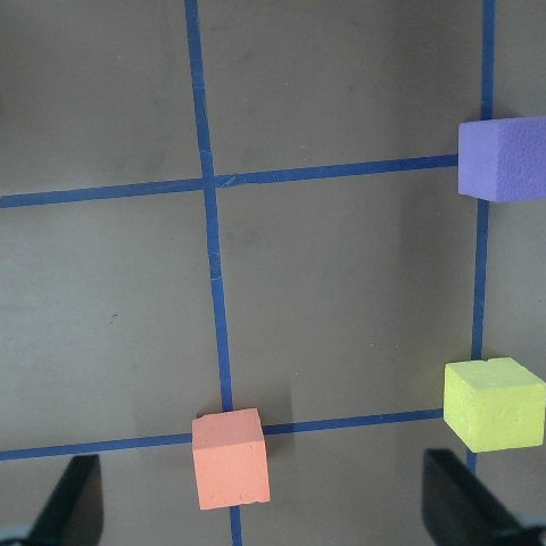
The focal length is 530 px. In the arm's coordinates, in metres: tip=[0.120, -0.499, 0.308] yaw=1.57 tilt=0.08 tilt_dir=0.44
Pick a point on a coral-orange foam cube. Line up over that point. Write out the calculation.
Coral-orange foam cube: at (229, 443)
Where the gripper would land: (221, 274)
Offset right in the picture ~ 0.001 m
Offset up in the picture ~ -0.133 m
Picture right, in the arm's axes = (cos(yaw), sin(yaw)) = (cos(1.57), sin(1.57)) = (0.001, 1.000)
Picture up, in the arm's axes = (-sin(yaw), cos(yaw)) = (-1.000, 0.001)
Move = offset right * picture right + offset up * picture up = 0.001 * (0.001, 1.000) + (-0.133) * (-1.000, 0.001) = (0.133, 0.001) m
Target = tip + move = (0.120, -0.499) + (0.133, 0.001) = (0.253, -0.498) m
Distance to move = sqrt(0.133**2 + 0.001**2) = 0.133 m
Lined up already (within 0.02 m)? 0.133 >= 0.02, so no
